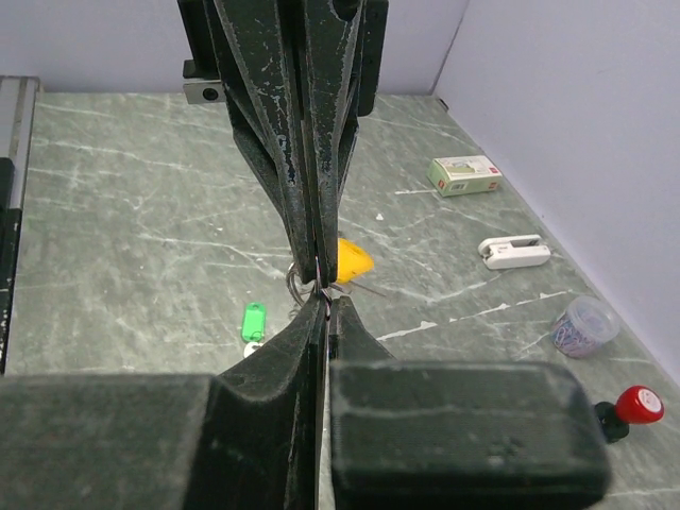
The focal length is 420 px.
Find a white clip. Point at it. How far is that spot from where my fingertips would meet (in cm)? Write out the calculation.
Where the fingertips would meet: pixel (339, 299), depth: about 14.9 cm
White clip: pixel (521, 250), depth: about 58.4 cm
Forward = object depth - fingertip depth = 58.4 - 14.9 = 43.5 cm
Right of the fingertips: about 24.6 cm
Down from the fingertips: about -1.9 cm
Straight-line distance = sqrt(forward^2 + right^2 + down^2) = sqrt(43.5^2 + 24.6^2 + (-1.9)^2) = 50.0 cm
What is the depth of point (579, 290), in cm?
60.0
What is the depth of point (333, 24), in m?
0.117
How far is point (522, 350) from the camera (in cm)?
50.8
